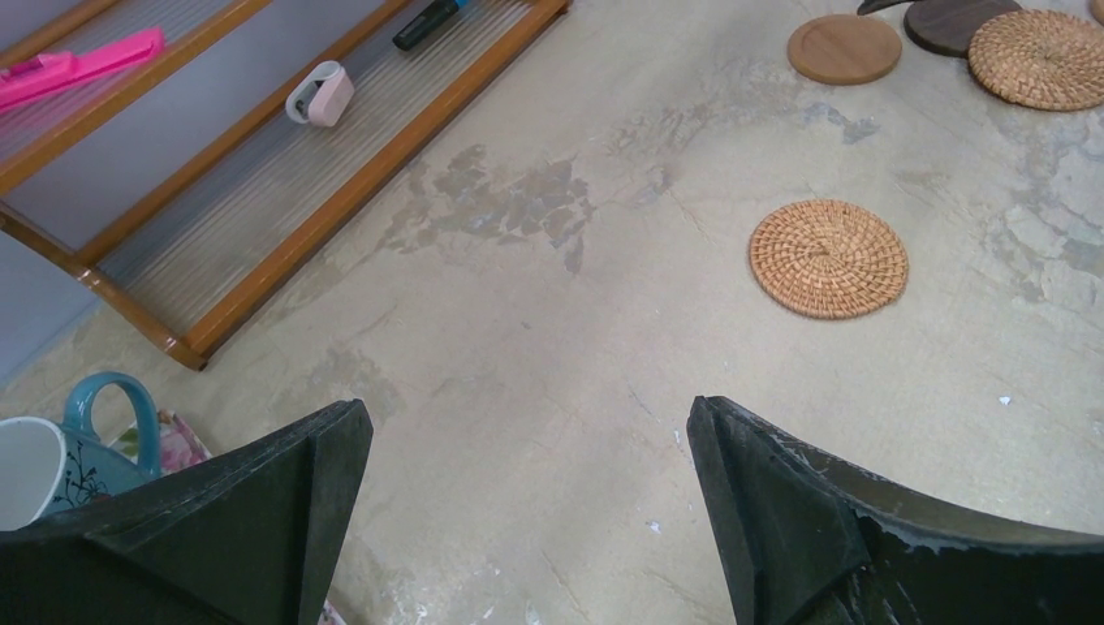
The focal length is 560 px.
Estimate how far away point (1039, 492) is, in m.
0.29
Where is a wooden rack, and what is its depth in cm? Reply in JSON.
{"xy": [197, 254], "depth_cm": 47.4}
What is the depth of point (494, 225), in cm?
44.1
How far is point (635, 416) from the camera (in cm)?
34.3
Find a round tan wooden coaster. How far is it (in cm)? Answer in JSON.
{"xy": [845, 46], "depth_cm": 47.8}
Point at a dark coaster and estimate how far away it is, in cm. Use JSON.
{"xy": [940, 38], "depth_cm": 46.2}
